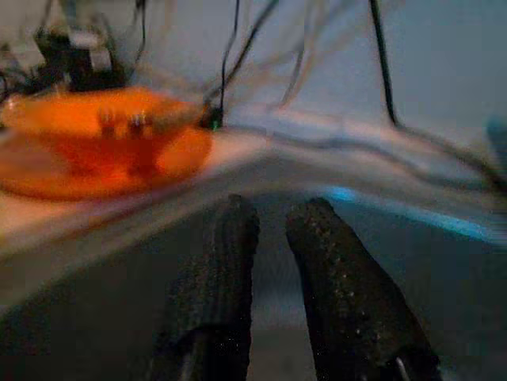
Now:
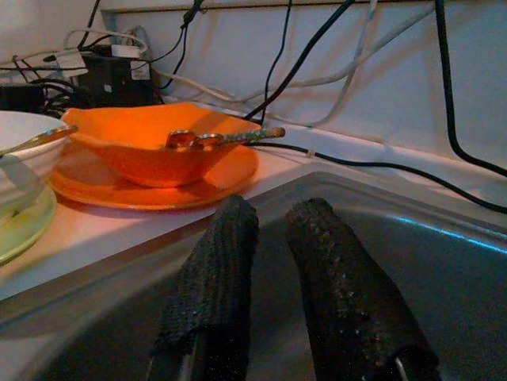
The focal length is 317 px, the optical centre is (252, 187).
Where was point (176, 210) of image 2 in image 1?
[124, 194]
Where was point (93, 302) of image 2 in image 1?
[25, 283]
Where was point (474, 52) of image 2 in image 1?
[411, 28]
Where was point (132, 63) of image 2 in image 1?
[91, 50]
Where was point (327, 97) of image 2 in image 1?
[282, 78]
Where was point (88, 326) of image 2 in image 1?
[19, 306]
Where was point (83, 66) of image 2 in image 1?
[40, 55]
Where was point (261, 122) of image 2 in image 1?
[220, 107]
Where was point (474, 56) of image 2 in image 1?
[411, 32]
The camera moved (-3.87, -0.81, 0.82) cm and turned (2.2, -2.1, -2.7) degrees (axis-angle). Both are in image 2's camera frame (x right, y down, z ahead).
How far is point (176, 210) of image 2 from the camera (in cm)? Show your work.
Match in image 1: (124, 194)
Lens distortion: small
With the camera's turn undone = (124, 194) rotated by (-2.2, 2.1, 2.7) degrees = (137, 200)
Disparity in x = 137 - 176 = -39 px
Pixels from centre = 137 - 252 = -115 px
Depth = (focal length * move right - pixels from centre * move ahead) / disparity = (317 * (-3.87) - (-115) * 0.82) / (-39) = (-1226.79 - (-94.3)) / (-39) = -1132.49 / (-39) = 29.0 cm
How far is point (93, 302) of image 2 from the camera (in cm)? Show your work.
Match in image 1: (25, 283)
Lens distortion: small
With the camera's turn undone = (25, 283) rotated by (-2.2, 2.1, 2.7) degrees = (35, 283)
Disparity in x = 35 - 93 = -58 px
Pixels from centre = 35 - 252 = -217 px
Depth = (focal length * move right - pixels from centre * move ahead) / disparity = (317 * (-3.87) - (-217) * 0.82) / (-58) = (-1226.79 - (-177.94)) / (-58) = -1048.85 / (-58) = 18.1 cm
